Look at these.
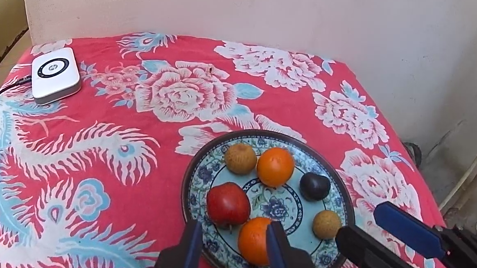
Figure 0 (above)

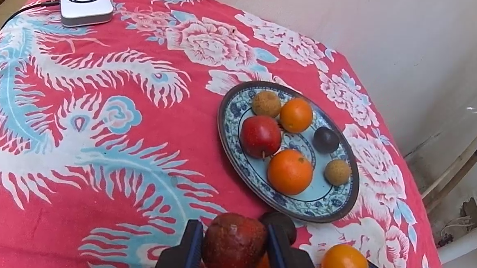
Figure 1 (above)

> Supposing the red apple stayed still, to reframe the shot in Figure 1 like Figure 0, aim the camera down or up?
up
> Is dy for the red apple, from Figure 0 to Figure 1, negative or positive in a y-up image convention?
positive
